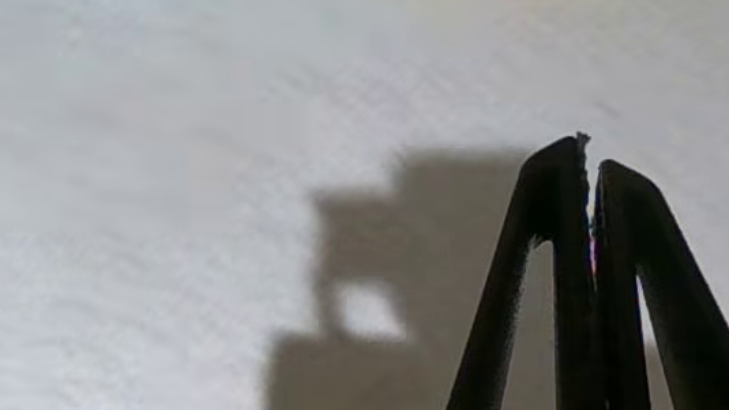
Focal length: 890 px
Tell me how far into the scene point (333, 372) sits, measured from the camera. Give it in centimeters. Roughly is fine.
Answer: roughly 25 centimetres
What's the range from the camera to point (150, 290) (centimeters)? Roughly is fine.
Answer: roughly 26 centimetres
Range to point (68, 320) (centimeters)? Roughly is fine.
Answer: roughly 26 centimetres
Compute the depth of point (413, 266) in camera coordinates. Give it in centimeters. Roughly is fine.
Answer: roughly 25 centimetres
